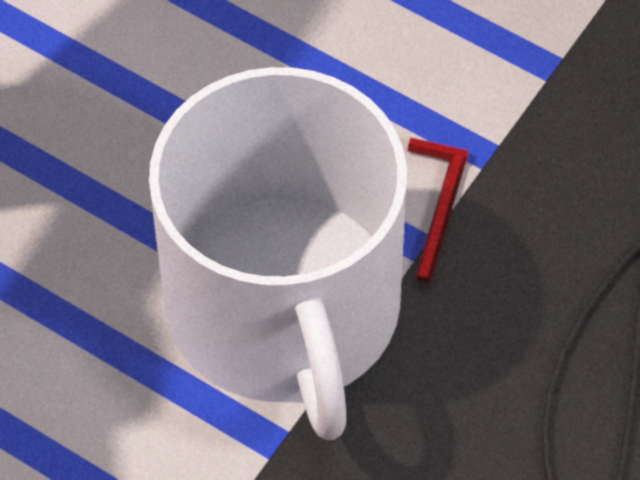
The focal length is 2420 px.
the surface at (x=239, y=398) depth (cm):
88.6
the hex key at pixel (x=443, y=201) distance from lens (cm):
92.3
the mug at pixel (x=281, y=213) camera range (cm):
92.2
